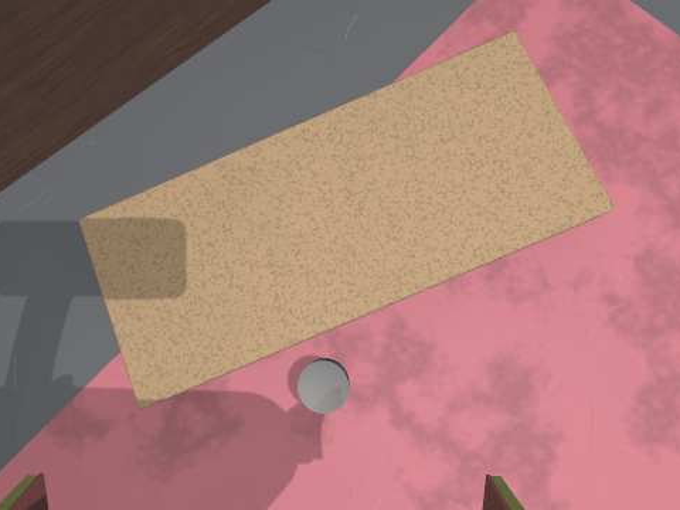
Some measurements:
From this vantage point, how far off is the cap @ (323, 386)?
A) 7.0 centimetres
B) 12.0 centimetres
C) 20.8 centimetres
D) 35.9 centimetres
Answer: C
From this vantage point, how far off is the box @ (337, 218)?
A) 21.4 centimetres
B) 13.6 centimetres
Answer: A
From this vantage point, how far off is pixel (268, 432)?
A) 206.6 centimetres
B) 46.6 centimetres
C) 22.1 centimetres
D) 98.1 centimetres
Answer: C
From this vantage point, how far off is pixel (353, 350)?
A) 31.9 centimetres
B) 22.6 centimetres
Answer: B
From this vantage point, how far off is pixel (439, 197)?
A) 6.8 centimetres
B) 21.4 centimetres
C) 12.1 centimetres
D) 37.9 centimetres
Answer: B
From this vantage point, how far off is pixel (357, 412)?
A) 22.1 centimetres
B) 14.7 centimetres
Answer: A
